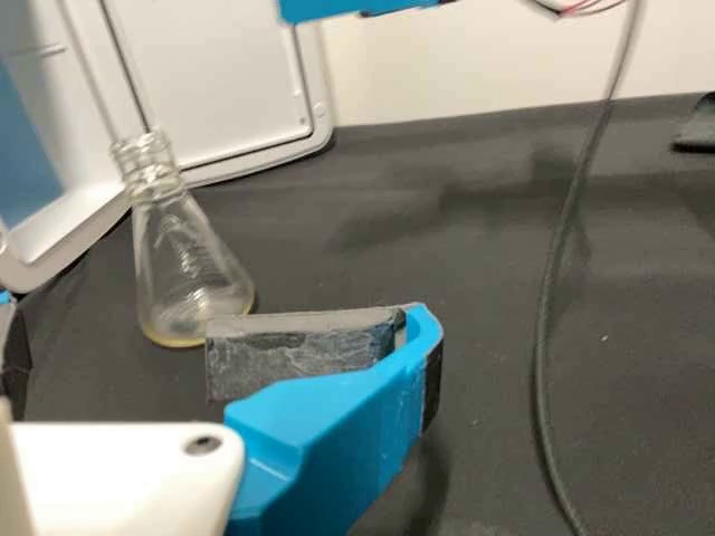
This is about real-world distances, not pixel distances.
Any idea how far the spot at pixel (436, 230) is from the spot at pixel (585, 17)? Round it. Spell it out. Seventeen inches.
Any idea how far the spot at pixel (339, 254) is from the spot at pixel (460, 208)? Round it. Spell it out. Five inches.
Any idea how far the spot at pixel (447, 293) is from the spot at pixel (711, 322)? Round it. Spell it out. Six inches.
